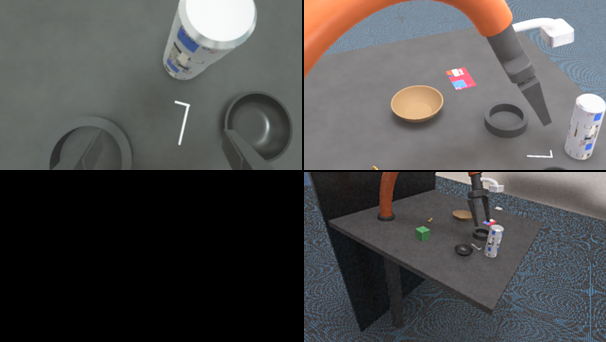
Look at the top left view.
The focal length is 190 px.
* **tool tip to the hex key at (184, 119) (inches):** 4
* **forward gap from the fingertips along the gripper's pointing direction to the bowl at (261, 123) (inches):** 4
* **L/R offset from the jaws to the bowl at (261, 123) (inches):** 5 right
